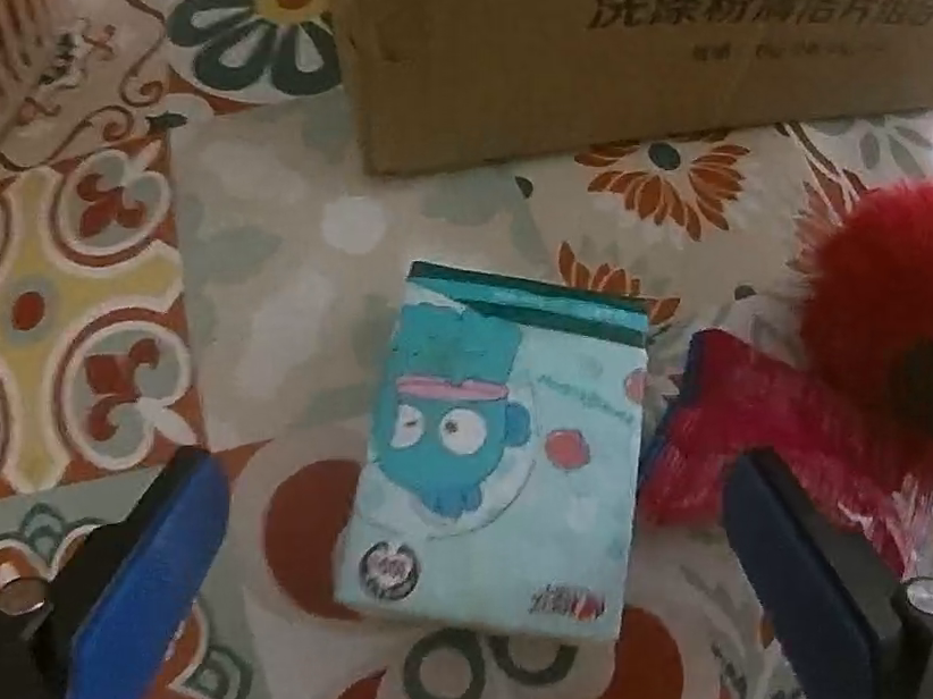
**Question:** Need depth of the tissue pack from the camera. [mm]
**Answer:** About 123mm

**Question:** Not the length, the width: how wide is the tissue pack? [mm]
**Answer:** About 51mm

